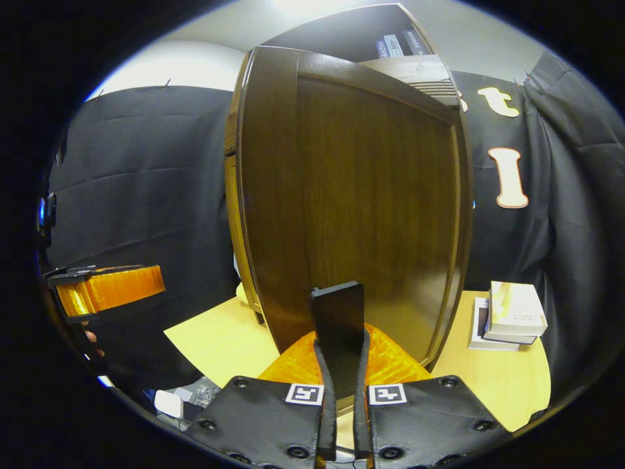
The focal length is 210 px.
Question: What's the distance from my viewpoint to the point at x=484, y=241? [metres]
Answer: 0.639

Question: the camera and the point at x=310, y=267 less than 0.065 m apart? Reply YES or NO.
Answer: NO

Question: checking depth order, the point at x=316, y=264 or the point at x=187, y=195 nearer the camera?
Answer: point at x=316, y=264

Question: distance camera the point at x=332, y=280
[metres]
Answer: 0.153

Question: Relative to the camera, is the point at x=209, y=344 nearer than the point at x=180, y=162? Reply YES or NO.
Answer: YES

